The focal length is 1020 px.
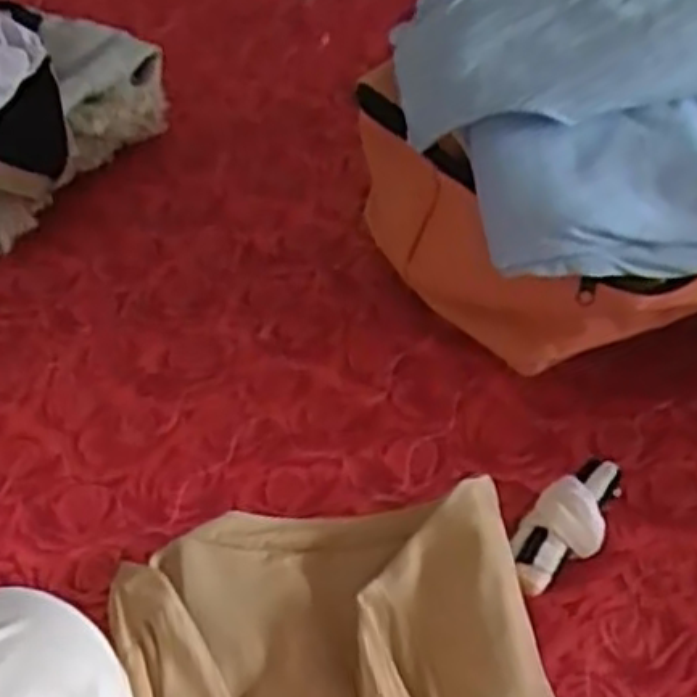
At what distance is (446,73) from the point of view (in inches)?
25.08

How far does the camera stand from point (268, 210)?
862mm

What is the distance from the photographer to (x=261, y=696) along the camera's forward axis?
540 mm

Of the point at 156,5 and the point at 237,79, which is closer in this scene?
the point at 237,79

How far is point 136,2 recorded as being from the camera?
1103 millimetres

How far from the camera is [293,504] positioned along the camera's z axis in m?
0.635

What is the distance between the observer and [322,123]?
925mm

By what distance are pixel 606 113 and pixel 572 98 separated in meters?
0.022

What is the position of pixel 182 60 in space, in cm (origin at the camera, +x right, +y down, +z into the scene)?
(-16.2, -28.2, 100.8)

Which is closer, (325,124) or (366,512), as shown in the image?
(366,512)

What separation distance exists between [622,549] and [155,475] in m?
0.289

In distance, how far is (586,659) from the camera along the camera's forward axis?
1.774 ft

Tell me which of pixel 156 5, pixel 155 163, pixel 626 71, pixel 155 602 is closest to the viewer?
pixel 155 602

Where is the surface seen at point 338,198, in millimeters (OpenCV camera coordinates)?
(-8, -124, 849)

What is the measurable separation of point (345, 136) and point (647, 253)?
370mm

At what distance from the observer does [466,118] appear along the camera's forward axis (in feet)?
2.089

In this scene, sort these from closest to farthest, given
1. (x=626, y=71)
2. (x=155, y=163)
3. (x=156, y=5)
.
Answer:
(x=626, y=71), (x=155, y=163), (x=156, y=5)

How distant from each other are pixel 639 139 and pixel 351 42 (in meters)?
0.527

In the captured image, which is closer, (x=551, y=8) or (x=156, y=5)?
(x=551, y=8)

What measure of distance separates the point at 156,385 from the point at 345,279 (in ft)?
0.554

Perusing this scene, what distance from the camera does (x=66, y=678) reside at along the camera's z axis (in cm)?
45.0

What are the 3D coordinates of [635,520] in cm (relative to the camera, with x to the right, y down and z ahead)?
(16.7, 10.0, 59.4)

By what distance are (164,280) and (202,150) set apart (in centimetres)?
17.1
